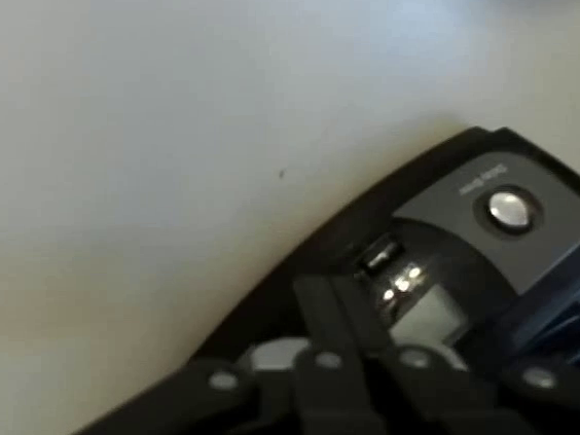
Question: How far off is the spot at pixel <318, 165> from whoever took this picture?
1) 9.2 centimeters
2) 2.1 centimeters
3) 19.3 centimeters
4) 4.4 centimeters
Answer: 3) 19.3 centimeters

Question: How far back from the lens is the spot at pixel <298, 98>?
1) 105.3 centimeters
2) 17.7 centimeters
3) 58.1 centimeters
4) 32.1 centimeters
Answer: 2) 17.7 centimeters

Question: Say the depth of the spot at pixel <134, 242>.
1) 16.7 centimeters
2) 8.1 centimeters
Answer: 1) 16.7 centimeters

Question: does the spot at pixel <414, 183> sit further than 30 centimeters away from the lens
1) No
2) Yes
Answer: 1) No

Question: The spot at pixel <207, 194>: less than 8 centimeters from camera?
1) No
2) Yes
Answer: 1) No

